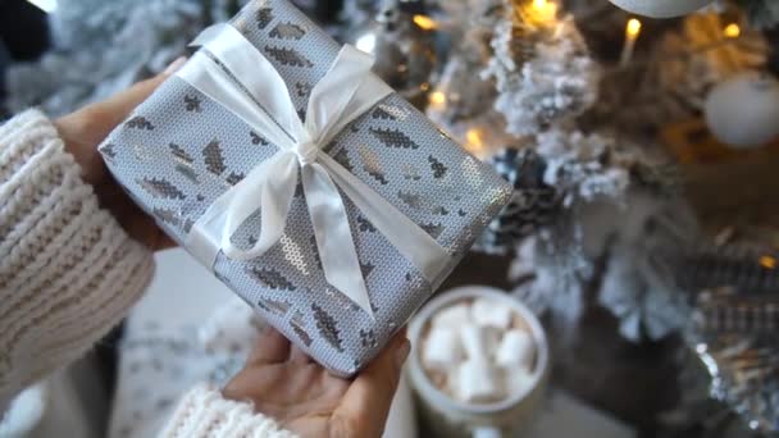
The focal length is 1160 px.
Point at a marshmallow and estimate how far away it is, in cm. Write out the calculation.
Location: (478, 382)
Edges: (458, 374), (501, 392)
Size in the image = √((501 - 458)² + (392 - 374)²) = 47 px
Physical size ≈ 3.0 cm
Distance from the camera = focal length × physical size / size in the image = 1160 × 3.0 / 47 = 74.0 cm
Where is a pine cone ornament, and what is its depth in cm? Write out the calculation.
Location: (522, 202)
Edges: (506, 252), (533, 151)
Size in the image = √((533 - 506)² + (252 - 151)²) = 105 px
Physical size ≈ 6.5 cm
Distance from the camera = focal length × physical size / size in the image = 1160 × 6.5 / 105 = 71.8 cm
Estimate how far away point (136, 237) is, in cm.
68.4
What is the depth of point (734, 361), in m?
0.792
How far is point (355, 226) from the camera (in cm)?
61.2
